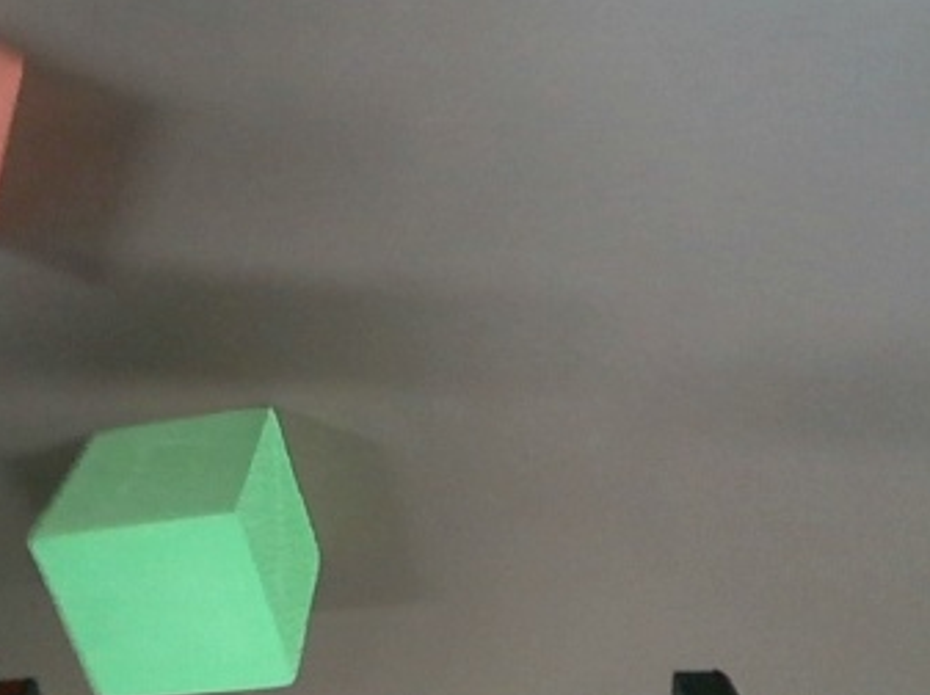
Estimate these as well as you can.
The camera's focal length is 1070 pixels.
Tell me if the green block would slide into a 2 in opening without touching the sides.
No.
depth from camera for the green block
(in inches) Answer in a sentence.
Its depth is about 11.3 in.
